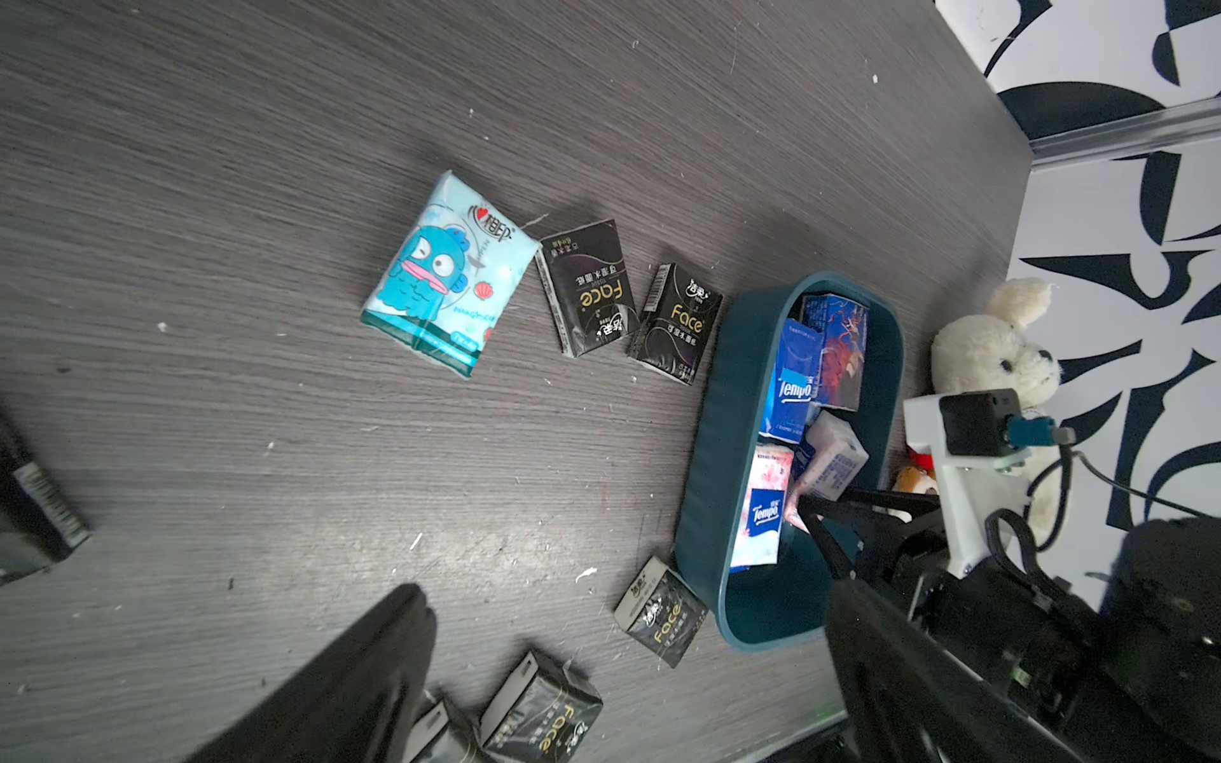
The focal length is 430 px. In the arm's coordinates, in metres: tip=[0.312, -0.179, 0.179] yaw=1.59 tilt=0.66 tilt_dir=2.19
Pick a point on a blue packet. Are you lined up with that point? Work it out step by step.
Blue packet: at (439, 300)
Going straight down, the gripper lands at: (457, 437)
Error right in the image ≈ -0.011 m
Error up in the image ≈ 0.068 m
Image right, in the arm's axes = (cos(yaw), sin(yaw)) = (cos(1.59), sin(1.59)) = (-0.019, 1.000)
Image up, in the arm's axes = (-sin(yaw), cos(yaw)) = (-1.000, -0.019)
Move = error right * image right + error up * image up = -0.011 * (-0.019, 1.000) + 0.068 * (-1.000, -0.019) = (-0.068, -0.012) m
Goal = tip + move = (0.312, -0.179) + (-0.068, -0.012) = (0.244, -0.191) m
Length of the move = sqrt((-0.068)^2 + (-0.012)^2) = 0.069 m
Lined up (within 0.02 m)? 0.069 >= 0.02, so no
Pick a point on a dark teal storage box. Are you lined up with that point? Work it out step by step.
Dark teal storage box: at (769, 602)
Going straight down, the gripper lands at: (457, 437)
Error right in the image ≈ 0.221 m
Error up in the image ≈ -0.150 m
Image right, in the arm's axes = (cos(yaw), sin(yaw)) = (cos(1.59), sin(1.59)) = (-0.019, 1.000)
Image up, in the arm's axes = (-sin(yaw), cos(yaw)) = (-1.000, -0.019)
Move = error right * image right + error up * image up = 0.221 * (-0.019, 1.000) + (-0.150) * (-1.000, -0.019) = (0.146, 0.224) m
Goal = tip + move = (0.312, -0.179) + (0.146, 0.224) = (0.458, 0.045) m
Length of the move = sqrt(0.146^2 + 0.224^2) = 0.267 m
Lined up (within 0.02 m)? 0.267 >= 0.02, so no
